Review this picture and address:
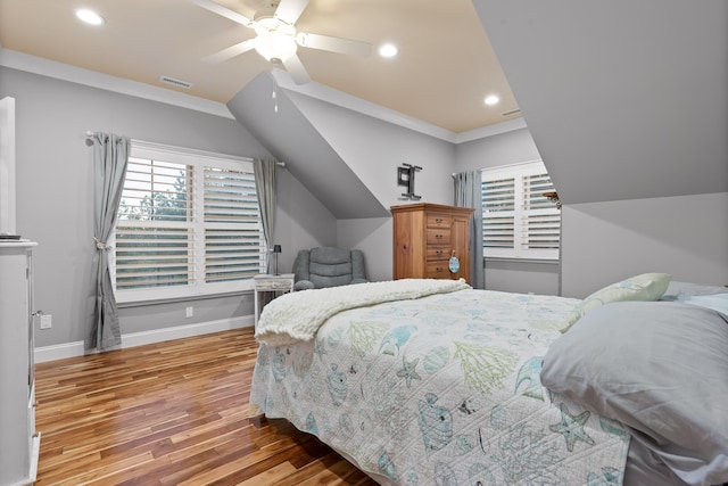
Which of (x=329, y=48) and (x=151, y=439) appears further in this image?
(x=329, y=48)

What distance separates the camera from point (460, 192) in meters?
5.56

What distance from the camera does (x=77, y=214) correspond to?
353cm

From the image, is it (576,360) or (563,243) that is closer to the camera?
(576,360)

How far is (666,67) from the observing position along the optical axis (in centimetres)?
201

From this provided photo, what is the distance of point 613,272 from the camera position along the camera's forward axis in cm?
295

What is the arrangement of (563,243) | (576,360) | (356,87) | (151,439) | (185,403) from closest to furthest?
(576,360), (151,439), (185,403), (563,243), (356,87)

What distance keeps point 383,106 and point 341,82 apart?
83 centimetres

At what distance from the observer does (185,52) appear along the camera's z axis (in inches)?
125

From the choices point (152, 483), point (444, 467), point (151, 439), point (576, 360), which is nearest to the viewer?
point (576, 360)

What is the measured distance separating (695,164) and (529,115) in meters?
1.08

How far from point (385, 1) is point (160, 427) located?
3052 millimetres

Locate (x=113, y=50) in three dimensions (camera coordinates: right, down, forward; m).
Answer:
(-2.16, -1.66, 3.16)

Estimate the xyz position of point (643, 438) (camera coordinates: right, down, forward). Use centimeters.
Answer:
(67, 47, 88)

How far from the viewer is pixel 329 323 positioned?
1.79m

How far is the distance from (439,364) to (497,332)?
0.32 meters

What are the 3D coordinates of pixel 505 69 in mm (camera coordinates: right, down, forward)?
(922, -1126, 2387)

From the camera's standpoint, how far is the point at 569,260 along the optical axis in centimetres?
318

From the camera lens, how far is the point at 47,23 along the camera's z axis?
9.02 ft

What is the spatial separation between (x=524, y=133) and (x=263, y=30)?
12.2 feet

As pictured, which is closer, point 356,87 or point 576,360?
point 576,360

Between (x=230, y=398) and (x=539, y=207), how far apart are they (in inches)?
167

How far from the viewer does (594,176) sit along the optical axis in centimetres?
280
